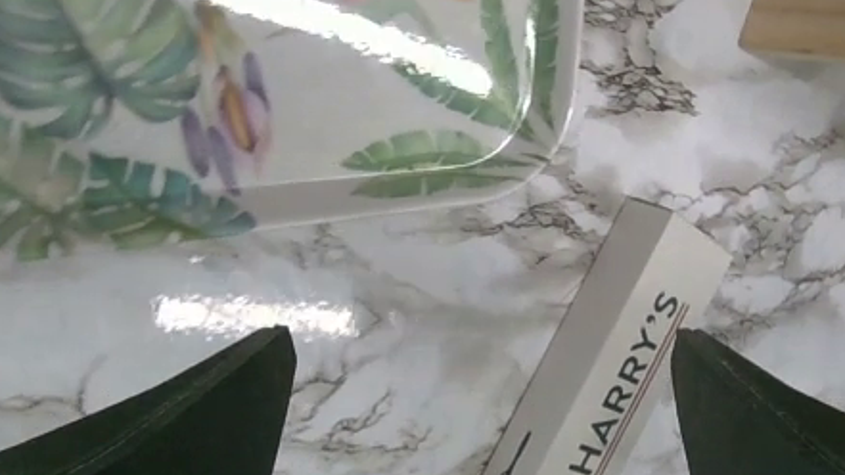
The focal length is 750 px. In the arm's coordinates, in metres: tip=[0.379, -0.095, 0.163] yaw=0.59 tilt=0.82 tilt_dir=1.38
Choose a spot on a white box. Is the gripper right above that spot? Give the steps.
White box: at (598, 382)
Spot straight below the gripper: (258, 210)
Gap right in the picture ≈ 0.142 m
Gap up in the picture ≈ -0.103 m
Picture right, in the arm's axes = (cos(yaw), sin(yaw)) = (cos(0.59), sin(0.59)) = (0.831, 0.556)
Picture up, in the arm's axes = (-sin(yaw), cos(yaw)) = (-0.556, 0.831)
Move = gap right × picture right + gap up × picture up = 0.142 × (0.831, 0.556) + (-0.103) × (-0.556, 0.831) = (0.175, -0.007) m
New position = tip + move = (0.379, -0.095) + (0.175, -0.007) = (0.554, -0.102) m
Distance to move = √(0.175² + (-0.007)²) = 0.175 m
Lined up (within 0.02 m)? 0.175 ≥ 0.02, so no
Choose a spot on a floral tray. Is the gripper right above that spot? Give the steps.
Floral tray: at (198, 8)
Spot straight below the gripper: (258, 210)
Gap right in the picture ≈ -0.008 m
Gap up in the picture ≈ 0.063 m
Picture right, in the arm's axes = (cos(yaw), sin(yaw)) = (cos(0.59), sin(0.59)) = (0.831, 0.556)
Picture up, in the arm's axes = (-sin(yaw), cos(yaw)) = (-0.556, 0.831)
Move = gap right × picture right + gap up × picture up = -0.008 × (0.831, 0.556) + 0.063 × (-0.556, 0.831) = (-0.042, 0.048) m
New position = tip + move = (0.379, -0.095) + (-0.042, 0.048) = (0.337, -0.047) m
Distance to move = √((-0.042)² + 0.048²) = 0.064 m
Lined up (within 0.02 m)? 0.064 ≥ 0.02, so no
